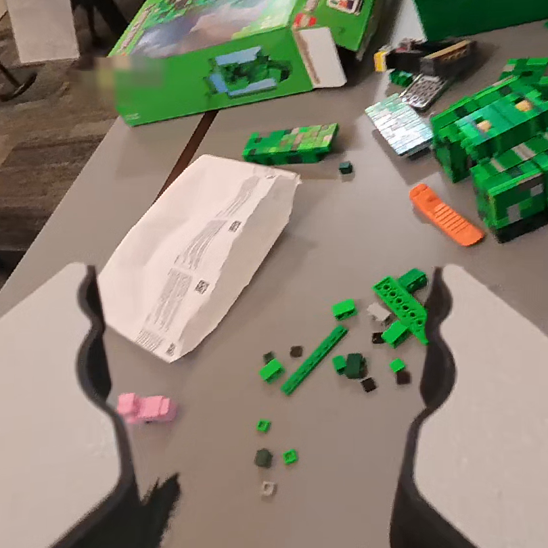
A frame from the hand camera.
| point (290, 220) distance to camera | 49.0 cm |
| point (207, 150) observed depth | 61.3 cm |
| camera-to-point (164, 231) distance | 52.2 cm |
